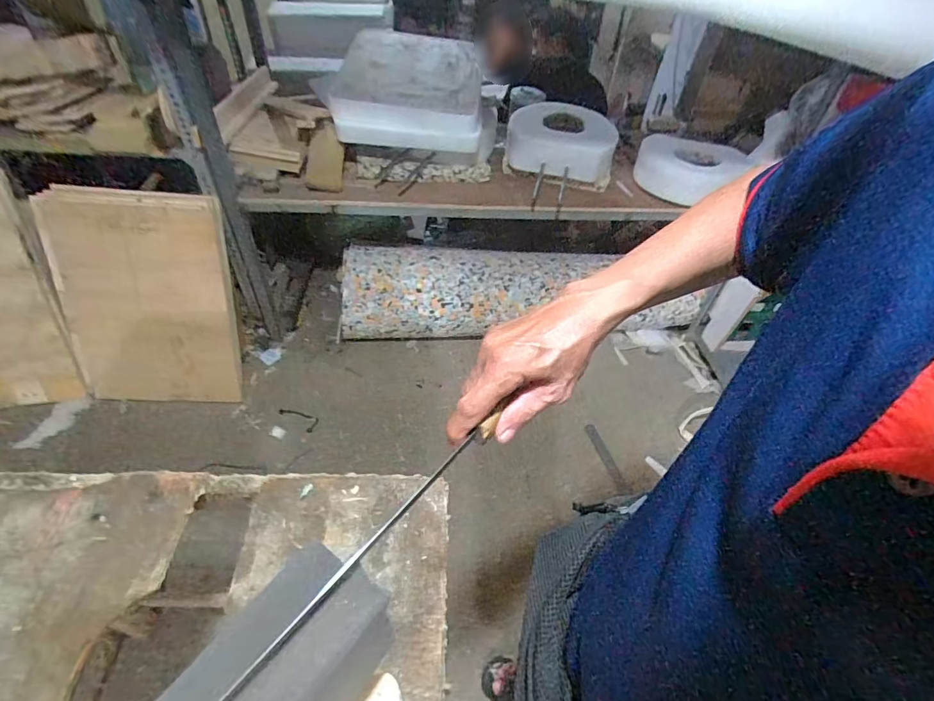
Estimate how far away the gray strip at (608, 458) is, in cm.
156.8
